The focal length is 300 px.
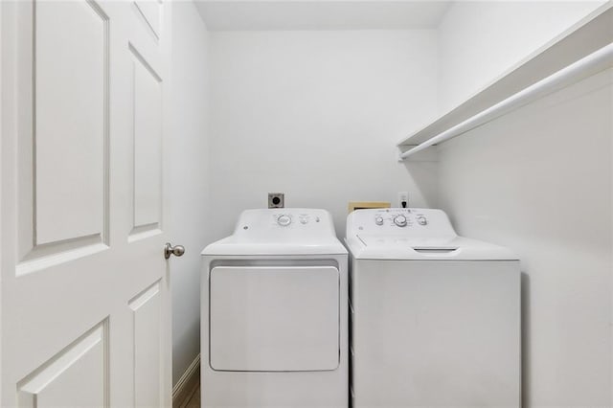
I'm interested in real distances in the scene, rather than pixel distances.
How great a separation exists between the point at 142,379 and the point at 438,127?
5.48 ft

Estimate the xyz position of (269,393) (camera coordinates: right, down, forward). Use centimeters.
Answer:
(-16, 82, 129)

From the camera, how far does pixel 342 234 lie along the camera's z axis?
209 centimetres

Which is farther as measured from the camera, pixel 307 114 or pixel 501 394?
pixel 307 114

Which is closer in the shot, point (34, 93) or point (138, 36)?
point (34, 93)

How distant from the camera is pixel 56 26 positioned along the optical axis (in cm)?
53

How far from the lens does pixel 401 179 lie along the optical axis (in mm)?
2088

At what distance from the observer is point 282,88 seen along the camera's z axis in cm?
210

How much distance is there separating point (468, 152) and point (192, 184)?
1.62 metres

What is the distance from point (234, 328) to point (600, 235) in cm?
134

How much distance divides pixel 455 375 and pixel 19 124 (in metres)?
1.51

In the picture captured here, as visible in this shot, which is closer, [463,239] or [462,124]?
[462,124]

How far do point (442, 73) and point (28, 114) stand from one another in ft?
7.18

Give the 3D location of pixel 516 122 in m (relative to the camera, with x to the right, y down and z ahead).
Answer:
(0.89, -0.35, 1.25)

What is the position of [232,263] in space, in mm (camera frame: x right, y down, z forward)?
(-333, 268, 1327)

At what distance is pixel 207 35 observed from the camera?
207 centimetres

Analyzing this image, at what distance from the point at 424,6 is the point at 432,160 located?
3.18 feet

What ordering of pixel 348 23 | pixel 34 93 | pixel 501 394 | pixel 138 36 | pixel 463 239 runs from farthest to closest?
pixel 348 23
pixel 463 239
pixel 501 394
pixel 138 36
pixel 34 93

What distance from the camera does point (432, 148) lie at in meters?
2.08

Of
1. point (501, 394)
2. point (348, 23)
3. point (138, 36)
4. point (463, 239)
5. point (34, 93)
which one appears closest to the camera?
point (34, 93)

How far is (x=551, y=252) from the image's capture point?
1.07 m

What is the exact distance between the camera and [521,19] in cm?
122

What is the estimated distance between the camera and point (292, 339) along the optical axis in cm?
128
